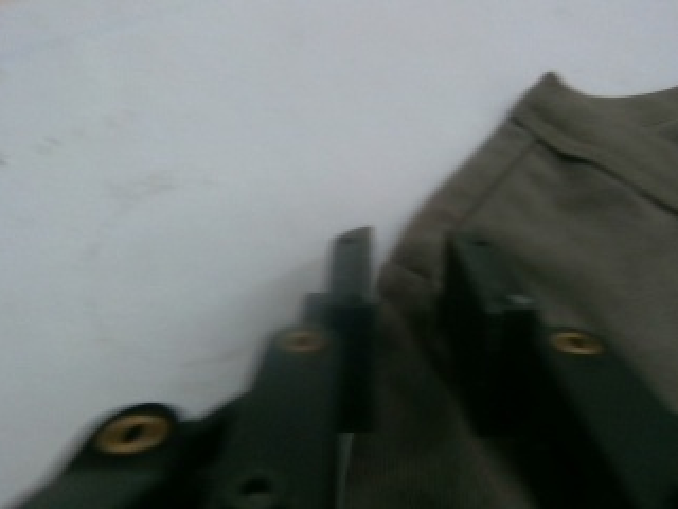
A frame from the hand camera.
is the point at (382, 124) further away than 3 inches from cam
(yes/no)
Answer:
yes
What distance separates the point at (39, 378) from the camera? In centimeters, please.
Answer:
9.8 centimeters
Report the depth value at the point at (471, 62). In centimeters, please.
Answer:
16.1 centimeters
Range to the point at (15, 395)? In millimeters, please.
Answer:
96 millimeters
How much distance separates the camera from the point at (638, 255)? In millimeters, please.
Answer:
107 millimeters
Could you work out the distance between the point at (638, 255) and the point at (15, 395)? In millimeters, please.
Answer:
141 millimeters
